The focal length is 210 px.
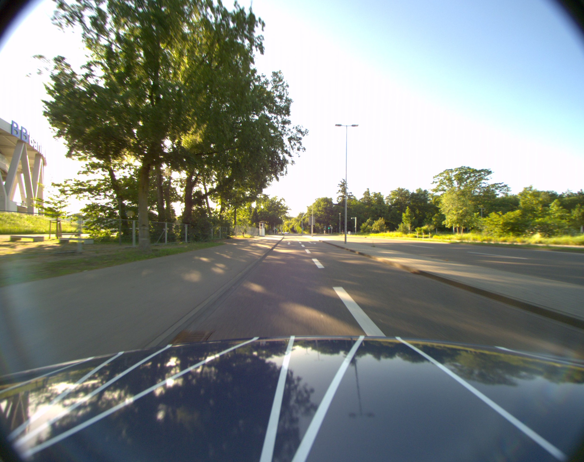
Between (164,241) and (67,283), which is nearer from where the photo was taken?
(67,283)

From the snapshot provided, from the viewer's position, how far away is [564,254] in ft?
33.6

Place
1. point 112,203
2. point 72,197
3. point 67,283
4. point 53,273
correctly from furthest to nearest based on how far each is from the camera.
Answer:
point 72,197
point 112,203
point 53,273
point 67,283

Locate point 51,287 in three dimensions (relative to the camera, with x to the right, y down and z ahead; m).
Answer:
(-6.42, 1.44, 5.45)

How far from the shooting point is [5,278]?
18.9 feet

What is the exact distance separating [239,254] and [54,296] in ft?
30.6

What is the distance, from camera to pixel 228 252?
14.5 meters

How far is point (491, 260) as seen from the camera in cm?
937

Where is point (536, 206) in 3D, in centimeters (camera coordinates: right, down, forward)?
(2467, -274, 2079)

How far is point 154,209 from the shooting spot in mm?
19841

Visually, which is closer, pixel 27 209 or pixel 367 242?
pixel 367 242

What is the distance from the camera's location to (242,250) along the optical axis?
1628 centimetres

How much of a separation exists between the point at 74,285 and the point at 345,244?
1840cm

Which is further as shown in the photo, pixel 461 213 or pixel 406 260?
pixel 461 213

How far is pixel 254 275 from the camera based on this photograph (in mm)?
8147

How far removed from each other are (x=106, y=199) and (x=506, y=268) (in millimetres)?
29959

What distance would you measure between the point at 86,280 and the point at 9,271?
2.61 meters

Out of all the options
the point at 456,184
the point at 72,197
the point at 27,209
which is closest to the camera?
the point at 72,197

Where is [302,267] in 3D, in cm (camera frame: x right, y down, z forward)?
(41, 154, 933)

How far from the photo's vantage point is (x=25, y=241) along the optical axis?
1859 centimetres

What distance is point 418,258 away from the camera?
1001 cm

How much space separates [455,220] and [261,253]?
27190mm

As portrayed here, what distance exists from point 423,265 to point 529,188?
24.9 meters
